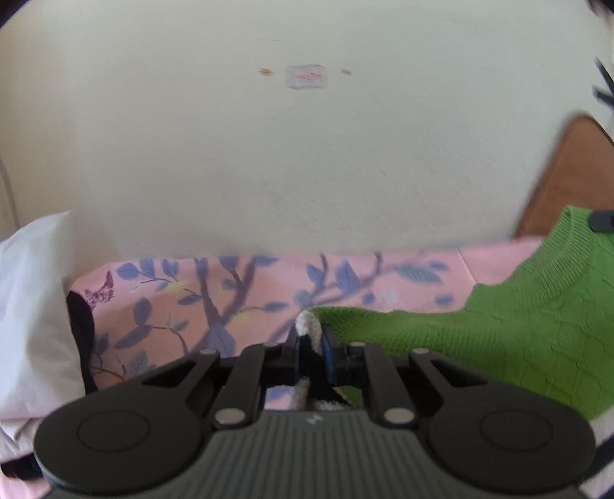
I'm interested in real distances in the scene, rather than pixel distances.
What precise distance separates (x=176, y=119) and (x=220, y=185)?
0.308ft

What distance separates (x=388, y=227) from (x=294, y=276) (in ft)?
0.409

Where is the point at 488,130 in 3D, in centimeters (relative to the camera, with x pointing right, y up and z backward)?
(20.2, 15.5, -25.9)

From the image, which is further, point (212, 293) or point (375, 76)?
point (212, 293)

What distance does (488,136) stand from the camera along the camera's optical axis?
0.263m

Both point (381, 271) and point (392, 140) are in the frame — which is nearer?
point (392, 140)

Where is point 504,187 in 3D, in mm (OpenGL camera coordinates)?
(243, 98, -296)

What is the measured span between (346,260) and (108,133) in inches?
13.34

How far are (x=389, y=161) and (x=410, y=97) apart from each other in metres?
0.075

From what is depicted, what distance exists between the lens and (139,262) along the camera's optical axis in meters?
0.350

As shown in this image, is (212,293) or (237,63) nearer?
(237,63)

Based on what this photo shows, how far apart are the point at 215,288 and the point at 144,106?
232 mm

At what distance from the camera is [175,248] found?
0.345 meters

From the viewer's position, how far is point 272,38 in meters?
0.215

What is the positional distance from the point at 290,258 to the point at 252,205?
7.7 centimetres

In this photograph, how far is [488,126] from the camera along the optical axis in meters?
0.256

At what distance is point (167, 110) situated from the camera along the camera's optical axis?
0.821 ft

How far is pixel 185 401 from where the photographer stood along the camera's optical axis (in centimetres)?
6.2

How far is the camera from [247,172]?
295 millimetres

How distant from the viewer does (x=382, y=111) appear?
25.8cm

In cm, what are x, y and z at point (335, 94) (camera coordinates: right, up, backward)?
(2.2, 17.0, -24.9)
